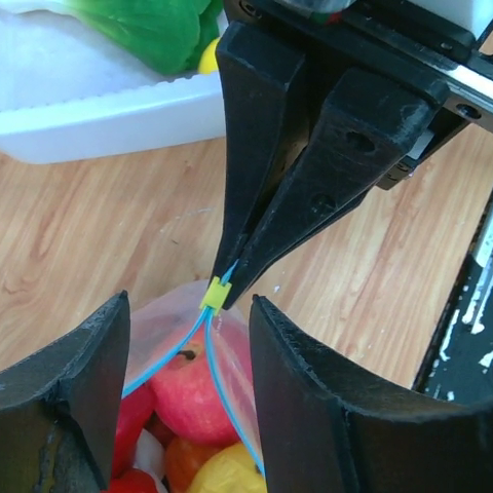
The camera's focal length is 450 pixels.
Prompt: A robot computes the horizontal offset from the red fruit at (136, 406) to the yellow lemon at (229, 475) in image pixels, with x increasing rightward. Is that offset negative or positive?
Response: positive

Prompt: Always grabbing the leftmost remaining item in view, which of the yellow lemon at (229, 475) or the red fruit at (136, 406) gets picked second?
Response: the yellow lemon

